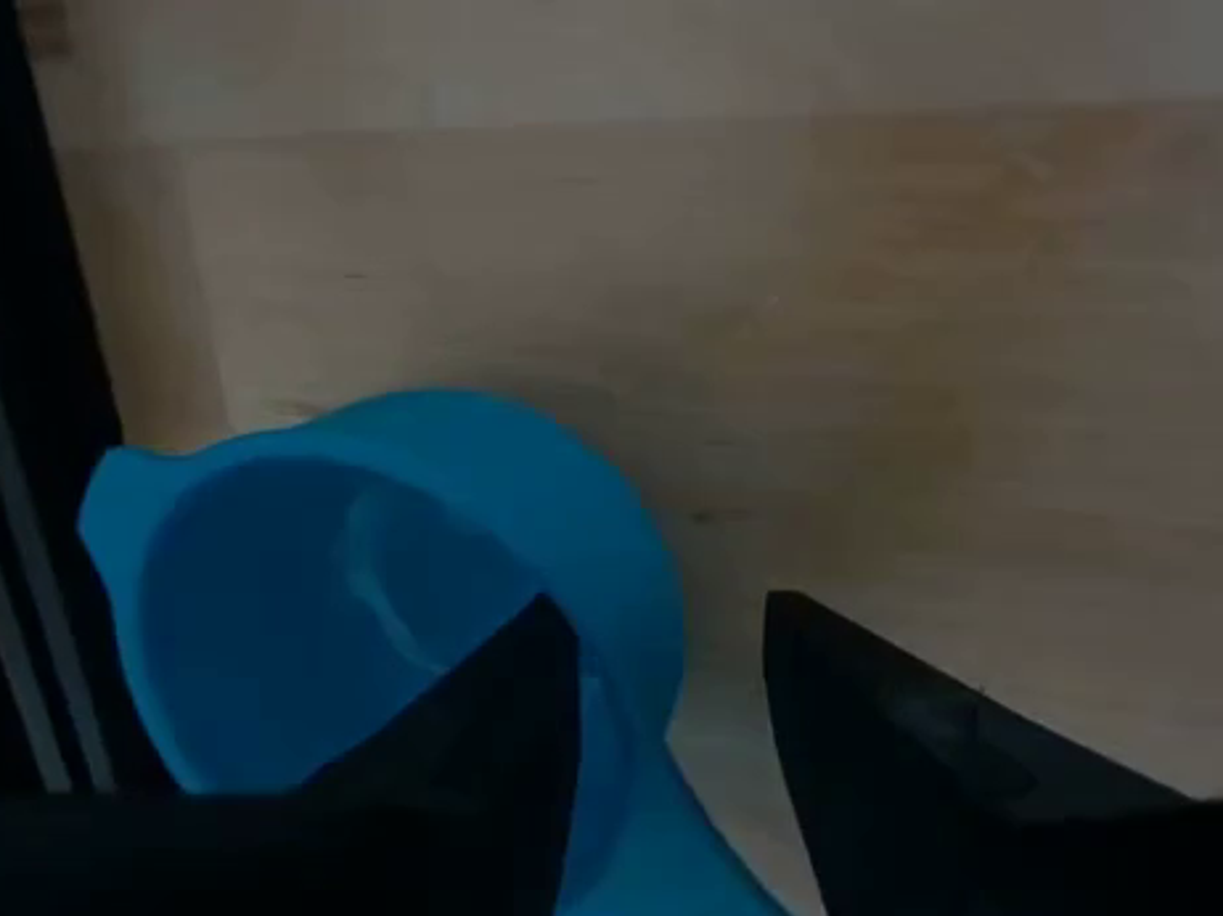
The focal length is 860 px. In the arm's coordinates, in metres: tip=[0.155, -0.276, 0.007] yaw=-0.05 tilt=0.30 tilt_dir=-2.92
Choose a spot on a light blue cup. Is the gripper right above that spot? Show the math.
Light blue cup: at (318, 554)
Where the gripper would land: (683, 633)
Error right in the image ~ -0.060 m
Error up in the image ~ -0.003 m
Image right, in the arm's axes = (cos(yaw), sin(yaw)) = (cos(-0.05), sin(-0.05)) = (0.999, -0.050)
Image up, in the arm's axes = (-sin(yaw), cos(yaw)) = (0.050, 0.999)
Move = error right * image right + error up * image up = -0.060 * (0.999, -0.050) + (-0.003) * (0.050, 0.999) = (-0.060, 0.000) m
Goal = tip + move = (0.155, -0.276) + (-0.060, 0.000) = (0.095, -0.276) m
Length of the move = sqrt((-0.060)**2 + 0.000**2) = 0.060 m
Lined up (within 0.02 m)? 0.060 >= 0.02, so no
